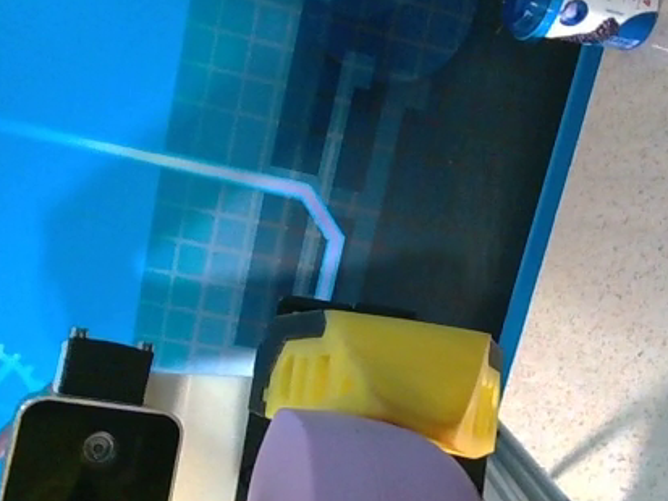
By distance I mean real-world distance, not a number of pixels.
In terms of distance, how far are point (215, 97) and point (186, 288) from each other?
0.206 m

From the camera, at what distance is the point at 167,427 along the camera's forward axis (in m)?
0.166

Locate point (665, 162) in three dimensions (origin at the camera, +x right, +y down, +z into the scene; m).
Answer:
(0.253, -0.067, 0.482)

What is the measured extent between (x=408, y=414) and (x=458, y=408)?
10 mm

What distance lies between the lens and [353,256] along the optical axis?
713 mm

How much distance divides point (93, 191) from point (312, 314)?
1.972 feet

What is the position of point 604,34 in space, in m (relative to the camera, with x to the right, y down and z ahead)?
(0.232, -0.185, 0.551)

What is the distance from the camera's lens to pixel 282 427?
9.1cm

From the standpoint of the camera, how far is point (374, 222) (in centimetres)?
71.0

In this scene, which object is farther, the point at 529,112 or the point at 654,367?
the point at 529,112

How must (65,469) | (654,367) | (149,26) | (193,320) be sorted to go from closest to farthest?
(65,469) < (654,367) < (149,26) < (193,320)

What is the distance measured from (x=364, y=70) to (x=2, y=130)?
1.239 ft

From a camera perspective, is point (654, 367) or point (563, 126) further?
point (563, 126)

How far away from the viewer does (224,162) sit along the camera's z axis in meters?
0.687

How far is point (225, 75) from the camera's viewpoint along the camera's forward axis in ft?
2.216

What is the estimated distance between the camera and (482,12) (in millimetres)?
691

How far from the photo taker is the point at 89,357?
0.172 m
